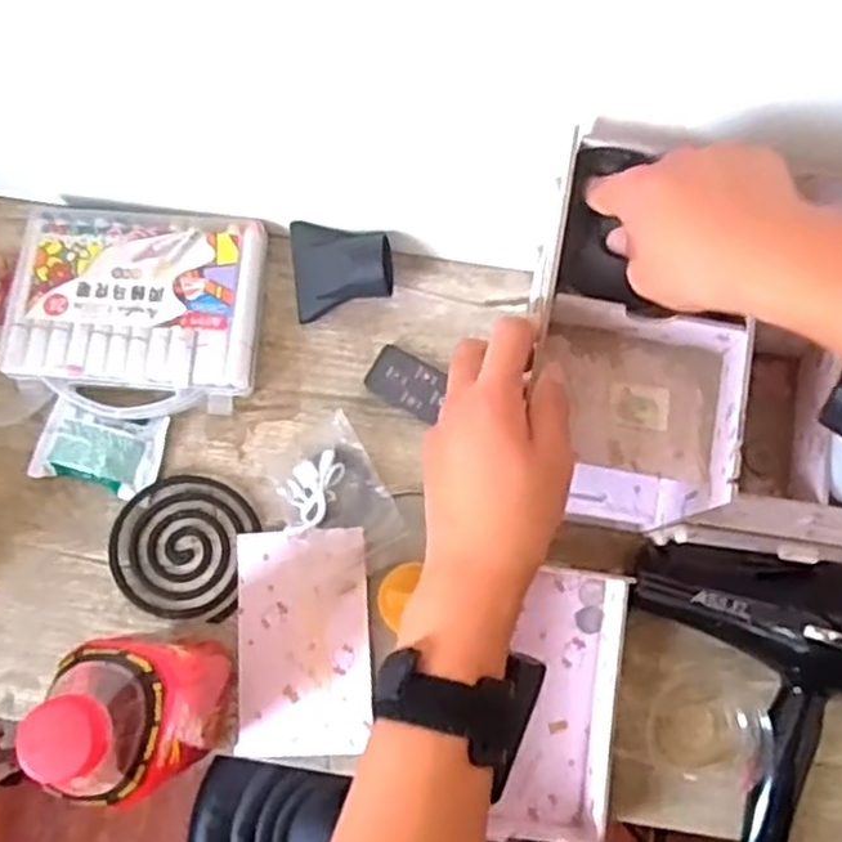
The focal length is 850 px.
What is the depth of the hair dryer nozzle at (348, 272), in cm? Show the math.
Endpoints: (293, 272), (393, 272)
Actual span ≈ 7.9 cm
Apparent span = 393 − 293 = 100 px
Depth = focal length × actual span ÷ apparent span = 850 × 7.9 ÷ 100 = 67.2 cm
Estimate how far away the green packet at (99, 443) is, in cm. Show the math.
Endpoints: (36, 440), (162, 466)
Actual span ≈ 9.7 cm
Apparent span = √((162 − 36)² + (466 − 440)²) = 129 px
Depth = focal length × actual span ÷ apparent span = 850 × 9.7 ÷ 129 = 63.9 cm
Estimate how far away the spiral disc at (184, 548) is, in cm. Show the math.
Endpoints: (110, 530), (261, 530)
Actual span ≈ 11.5 cm
Apparent span = 261 − 110 = 151 px
Depth = focal length × actual span ÷ apparent span = 850 × 11.5 ÷ 151 = 64.7 cm
